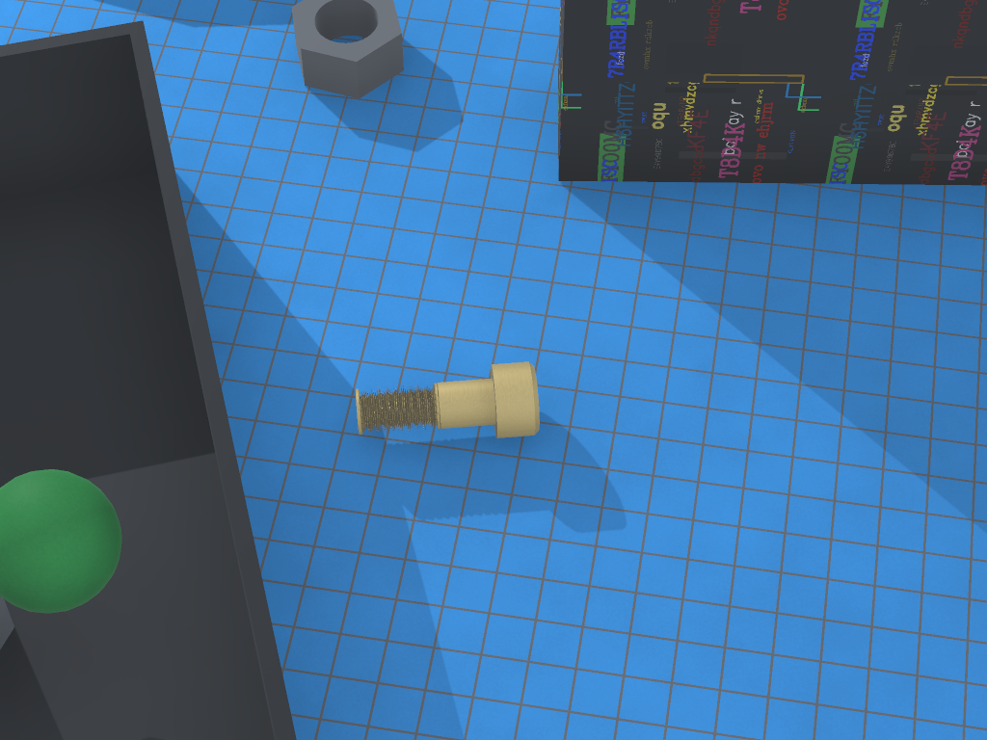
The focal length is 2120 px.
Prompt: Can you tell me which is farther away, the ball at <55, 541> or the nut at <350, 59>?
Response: The nut, by depth.

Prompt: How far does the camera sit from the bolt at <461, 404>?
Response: The depth is 27.6 in.

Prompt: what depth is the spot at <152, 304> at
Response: It's roughly 29.3 in from the lens.

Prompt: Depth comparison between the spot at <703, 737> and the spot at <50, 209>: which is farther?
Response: the spot at <50, 209>

